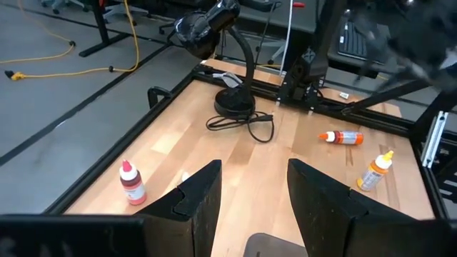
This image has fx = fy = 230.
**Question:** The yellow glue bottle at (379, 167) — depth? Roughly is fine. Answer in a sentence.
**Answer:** Looking through the camera, the yellow glue bottle at (379, 167) is about 49 centimeters away.

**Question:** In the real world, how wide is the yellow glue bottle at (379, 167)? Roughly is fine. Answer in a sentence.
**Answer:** The estimated width of the yellow glue bottle at (379, 167) is 4 centimeters.

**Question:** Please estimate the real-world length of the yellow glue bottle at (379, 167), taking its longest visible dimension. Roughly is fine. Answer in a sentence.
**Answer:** Lengthwise, the yellow glue bottle at (379, 167) comes in at around 11 centimeters.

